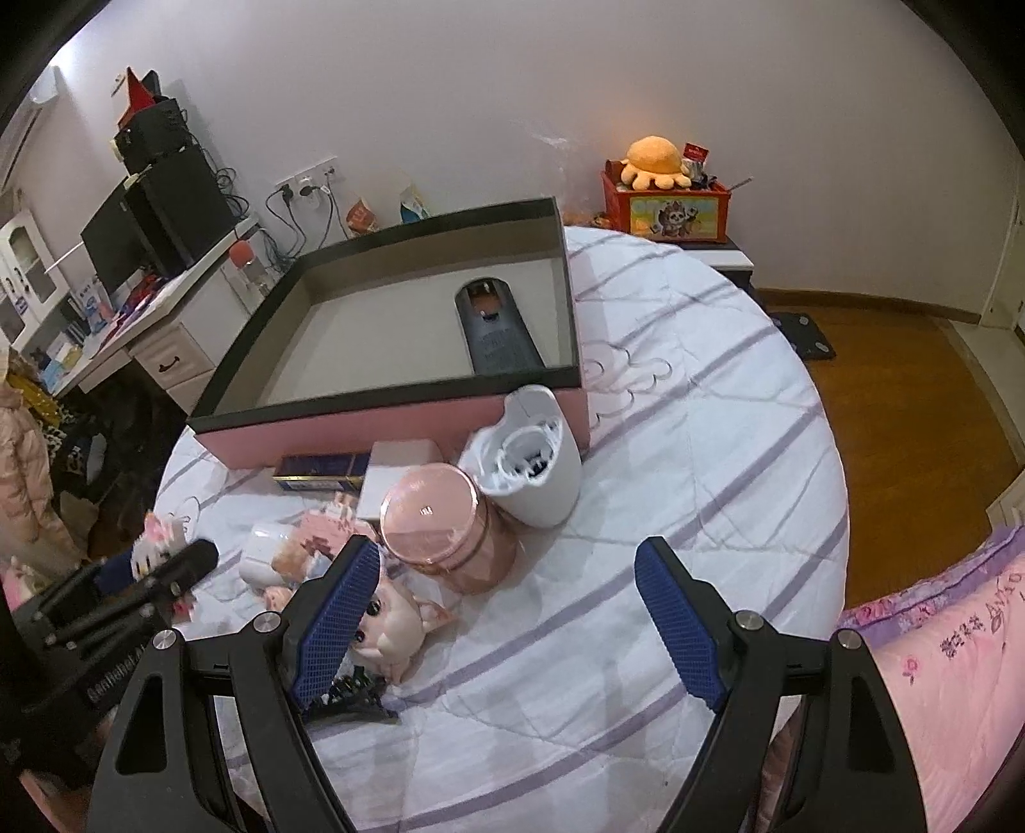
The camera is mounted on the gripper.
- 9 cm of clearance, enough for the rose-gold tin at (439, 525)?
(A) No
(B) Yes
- (B)
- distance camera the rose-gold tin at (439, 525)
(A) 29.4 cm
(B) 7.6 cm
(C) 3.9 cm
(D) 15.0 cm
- (D)
